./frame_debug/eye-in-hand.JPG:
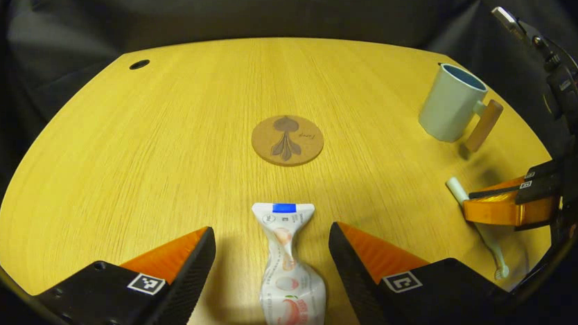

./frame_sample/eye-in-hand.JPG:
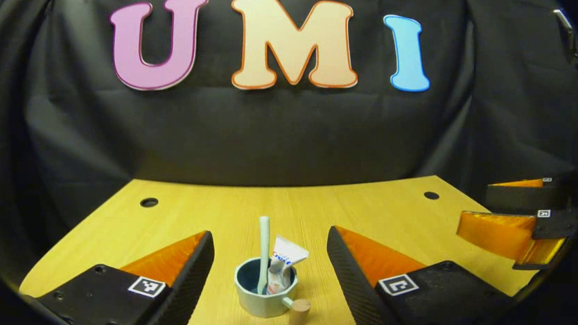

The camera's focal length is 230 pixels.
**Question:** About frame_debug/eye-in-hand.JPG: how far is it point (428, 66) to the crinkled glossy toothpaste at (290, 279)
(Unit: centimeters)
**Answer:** Estimated: 63.8 cm.

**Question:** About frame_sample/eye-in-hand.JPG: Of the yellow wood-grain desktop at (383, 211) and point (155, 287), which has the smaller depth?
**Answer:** Point (155, 287) is closer to the camera.

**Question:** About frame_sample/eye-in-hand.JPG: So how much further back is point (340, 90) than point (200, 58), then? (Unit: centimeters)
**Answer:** Depth difference is 10.8 cm.

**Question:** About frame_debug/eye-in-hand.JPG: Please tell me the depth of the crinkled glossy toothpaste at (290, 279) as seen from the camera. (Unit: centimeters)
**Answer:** 13.4 cm or so.

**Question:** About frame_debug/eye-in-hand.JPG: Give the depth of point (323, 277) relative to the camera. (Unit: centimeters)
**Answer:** Its depth is about 15.6 cm.

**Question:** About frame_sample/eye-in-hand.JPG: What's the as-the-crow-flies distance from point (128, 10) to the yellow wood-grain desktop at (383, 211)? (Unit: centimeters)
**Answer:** Roughly 93.7 cm.

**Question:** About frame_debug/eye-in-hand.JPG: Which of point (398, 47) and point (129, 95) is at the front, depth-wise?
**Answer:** Point (129, 95) is closer.

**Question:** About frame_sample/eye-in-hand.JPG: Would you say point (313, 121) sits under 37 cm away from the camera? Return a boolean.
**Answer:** False

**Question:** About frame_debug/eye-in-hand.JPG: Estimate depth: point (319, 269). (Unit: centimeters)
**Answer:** 16.0 cm from the camera.

